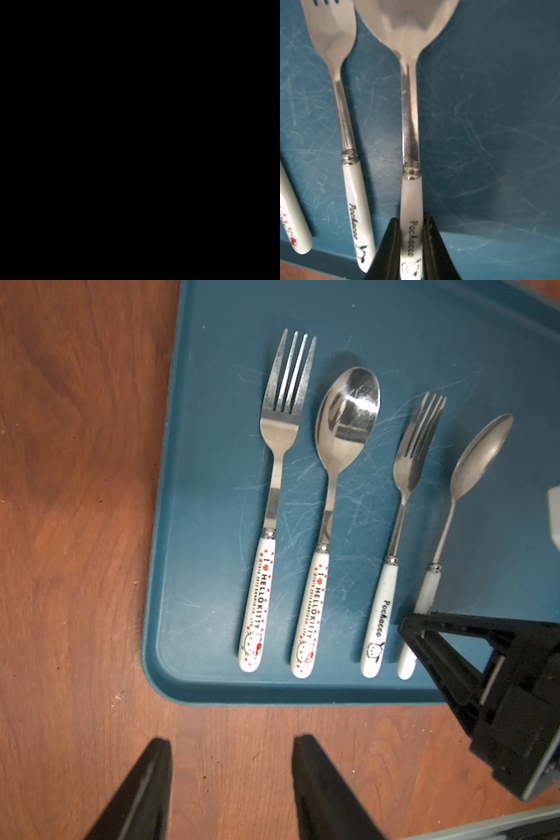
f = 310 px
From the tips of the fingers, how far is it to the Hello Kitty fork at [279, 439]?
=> 14 cm
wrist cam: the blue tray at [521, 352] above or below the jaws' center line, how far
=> 11 cm up
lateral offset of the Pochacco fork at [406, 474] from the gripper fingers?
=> 11 cm right
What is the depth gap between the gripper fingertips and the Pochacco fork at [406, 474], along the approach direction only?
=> 14 cm
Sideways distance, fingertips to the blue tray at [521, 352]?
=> 19 cm right
